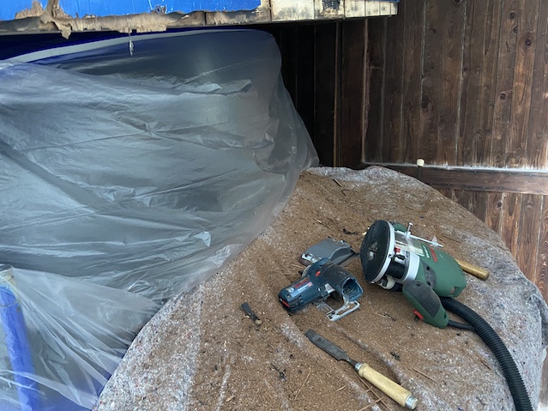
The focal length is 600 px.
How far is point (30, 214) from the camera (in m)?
1.170
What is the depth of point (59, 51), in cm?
117.0
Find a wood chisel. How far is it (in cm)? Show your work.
Position in the image: (366, 371)
Endpoints: (306, 332), (416, 405)
Size in pixels = √((416 - 306)² + (405 - 332)²) = 132 px
Actual size ≈ 27.0 cm
Distance from the camera = focal length · actual size / size in pixels = 600 · 27.0 / 132 = 122.7 cm
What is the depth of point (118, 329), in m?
1.277
